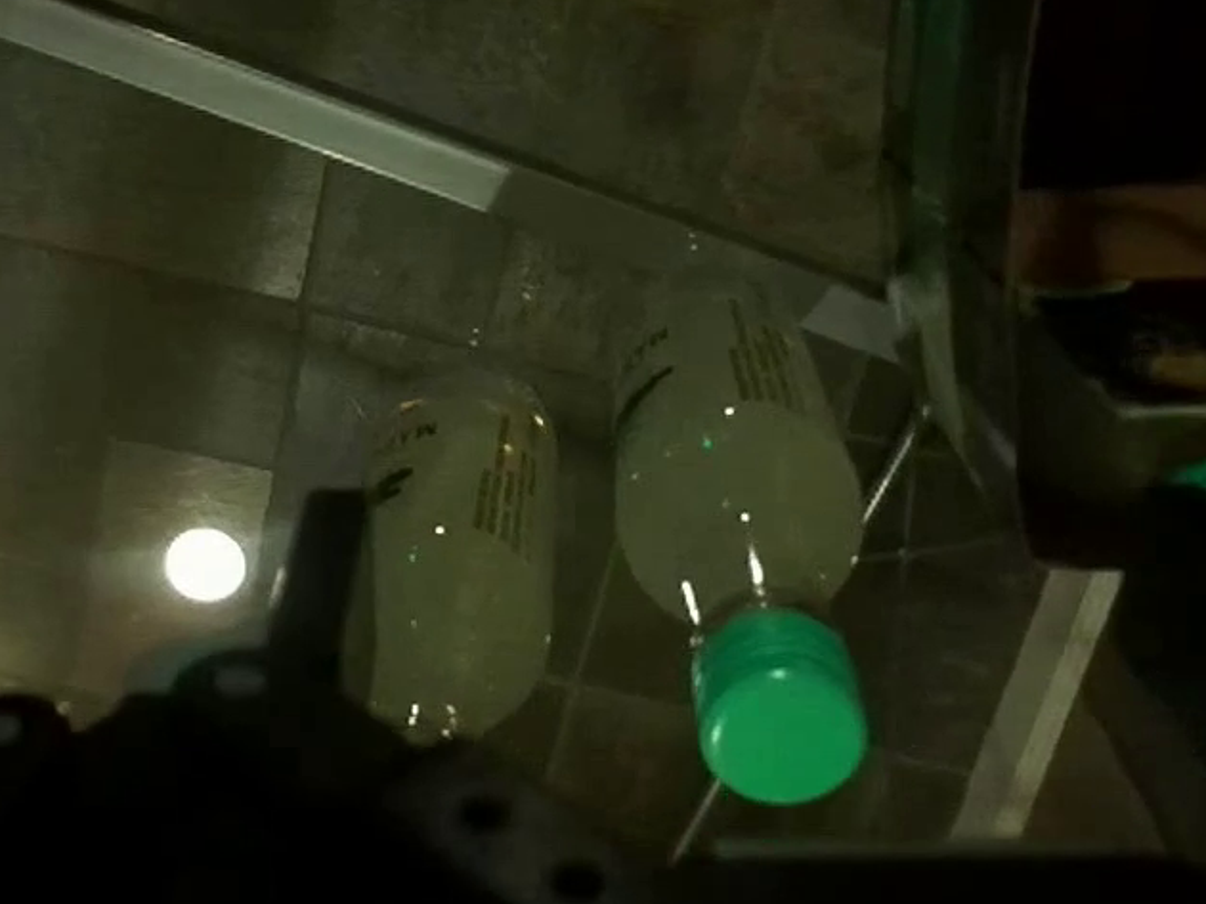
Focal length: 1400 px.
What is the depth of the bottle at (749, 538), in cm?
26.5
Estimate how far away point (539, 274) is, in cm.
38.0
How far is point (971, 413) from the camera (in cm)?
27.9
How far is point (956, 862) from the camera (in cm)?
9.6
